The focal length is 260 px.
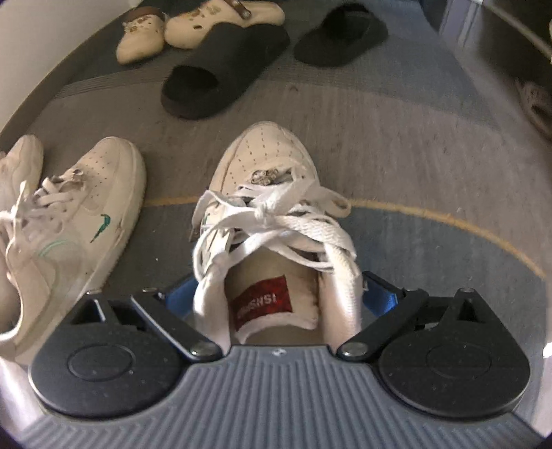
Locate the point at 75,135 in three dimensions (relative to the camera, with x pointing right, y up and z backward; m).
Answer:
(-0.361, 0.151, -0.329)

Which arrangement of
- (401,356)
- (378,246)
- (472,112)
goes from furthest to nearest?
(472,112)
(378,246)
(401,356)

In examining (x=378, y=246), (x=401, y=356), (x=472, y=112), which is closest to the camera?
(x=401, y=356)

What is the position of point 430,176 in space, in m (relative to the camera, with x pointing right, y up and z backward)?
(0.178, 0.053, -0.266)

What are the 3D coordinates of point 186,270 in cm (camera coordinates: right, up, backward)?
(-8.7, -4.6, -22.7)

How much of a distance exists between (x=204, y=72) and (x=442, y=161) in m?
0.345

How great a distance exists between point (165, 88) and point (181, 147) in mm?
113

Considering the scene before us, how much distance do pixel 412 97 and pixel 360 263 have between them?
0.286 metres

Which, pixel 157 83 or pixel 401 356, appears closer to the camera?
pixel 401 356

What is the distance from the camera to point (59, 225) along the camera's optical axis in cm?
17.1

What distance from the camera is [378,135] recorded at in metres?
0.293

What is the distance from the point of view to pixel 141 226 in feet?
0.814

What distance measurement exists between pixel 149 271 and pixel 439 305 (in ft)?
0.788

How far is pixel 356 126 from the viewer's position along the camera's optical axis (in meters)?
0.300

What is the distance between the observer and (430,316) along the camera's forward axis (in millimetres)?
73

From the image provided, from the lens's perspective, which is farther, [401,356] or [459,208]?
[459,208]

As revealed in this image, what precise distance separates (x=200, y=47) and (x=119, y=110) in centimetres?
17.1

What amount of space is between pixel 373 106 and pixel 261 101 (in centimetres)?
15.6

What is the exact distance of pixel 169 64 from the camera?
0.395 metres

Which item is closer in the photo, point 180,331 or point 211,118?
point 180,331

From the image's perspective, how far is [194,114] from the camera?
0.306 meters

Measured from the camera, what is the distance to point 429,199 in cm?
25.3

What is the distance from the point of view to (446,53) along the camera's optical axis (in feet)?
1.425
